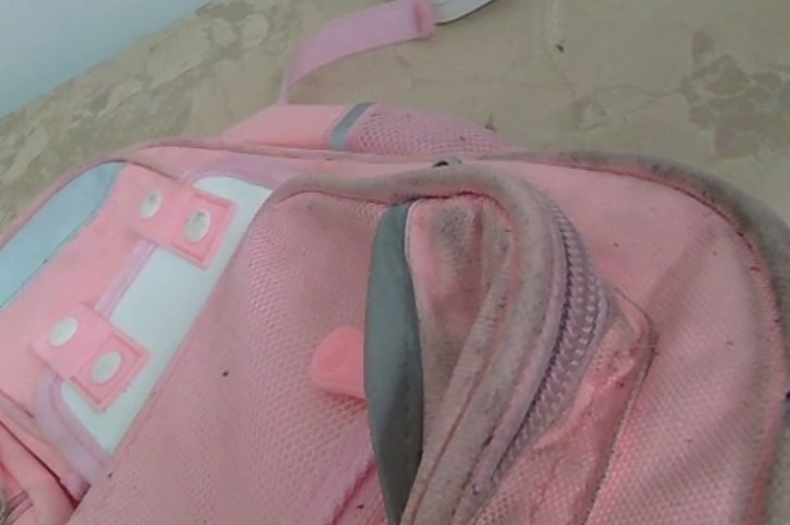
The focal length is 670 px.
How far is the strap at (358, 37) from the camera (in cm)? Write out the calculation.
True size ~ 10.8 cm
Opposite edges: (285, 71), (429, 5)
Size in pixels = sqrt((429 - 285)**2 + (71 - 5)**2) = 158 px
Depth = focal length * true size / size in pixels = 670 * 10.8 / 158 = 45.8 cm
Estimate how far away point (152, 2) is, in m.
0.536
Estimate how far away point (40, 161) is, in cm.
42.6
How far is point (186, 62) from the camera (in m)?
0.468
